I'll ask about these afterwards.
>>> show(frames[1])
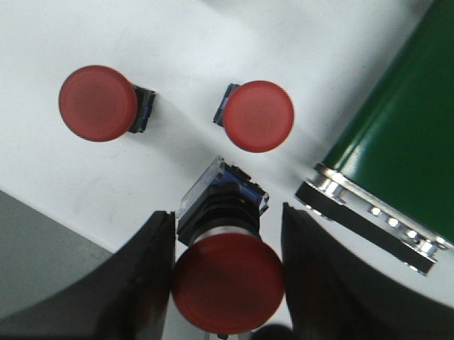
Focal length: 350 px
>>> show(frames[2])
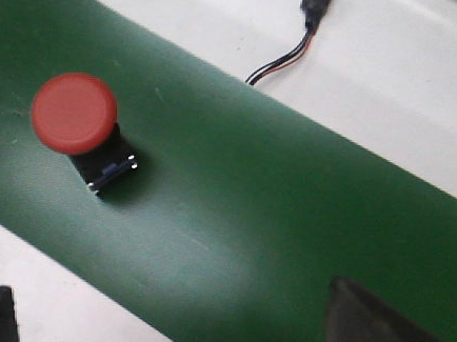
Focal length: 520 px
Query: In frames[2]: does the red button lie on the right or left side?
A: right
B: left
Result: B: left
